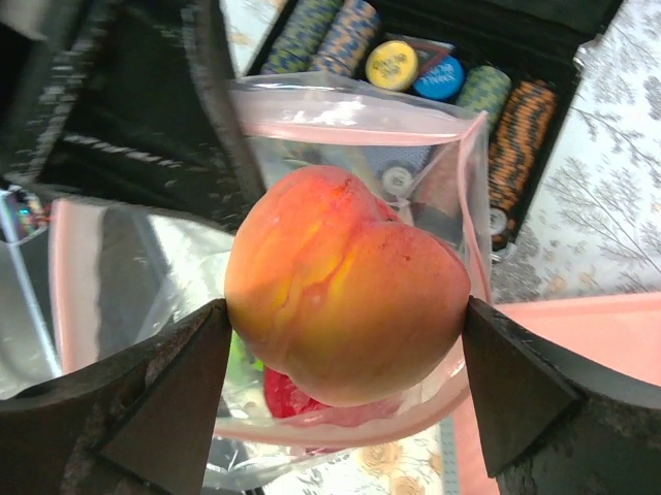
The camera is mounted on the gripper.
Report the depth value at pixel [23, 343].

45.4 cm

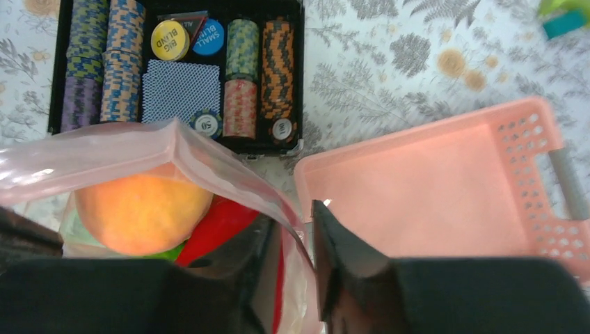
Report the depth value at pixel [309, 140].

39.7 cm

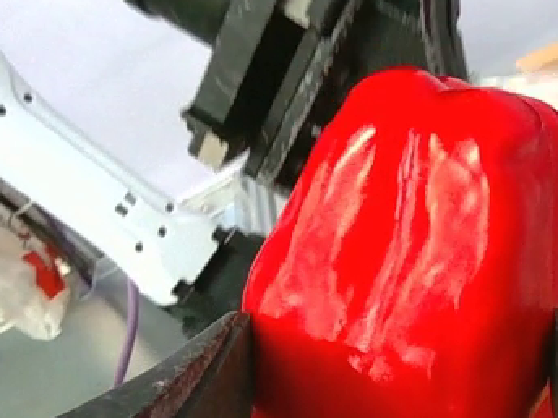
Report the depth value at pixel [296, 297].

13.5 cm

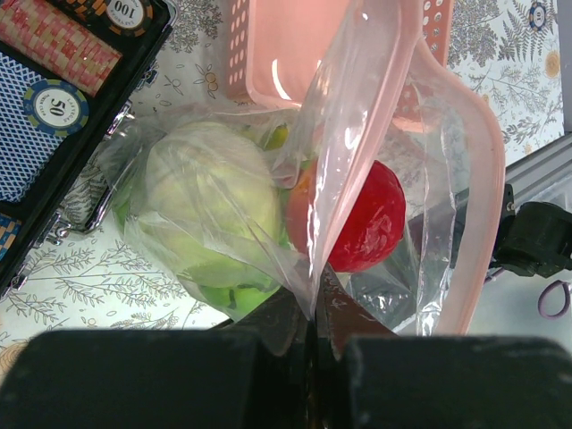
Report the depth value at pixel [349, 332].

7.7 cm

